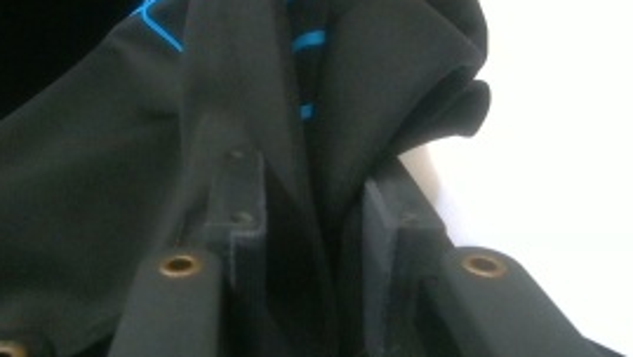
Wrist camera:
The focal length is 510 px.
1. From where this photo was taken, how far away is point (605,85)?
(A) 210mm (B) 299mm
(B) 299mm
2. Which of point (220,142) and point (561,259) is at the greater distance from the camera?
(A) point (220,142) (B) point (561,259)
(B) point (561,259)
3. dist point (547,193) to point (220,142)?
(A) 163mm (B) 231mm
(B) 231mm
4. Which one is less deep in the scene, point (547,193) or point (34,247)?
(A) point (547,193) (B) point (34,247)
(B) point (34,247)
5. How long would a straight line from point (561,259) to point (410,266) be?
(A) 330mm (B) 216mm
(B) 216mm
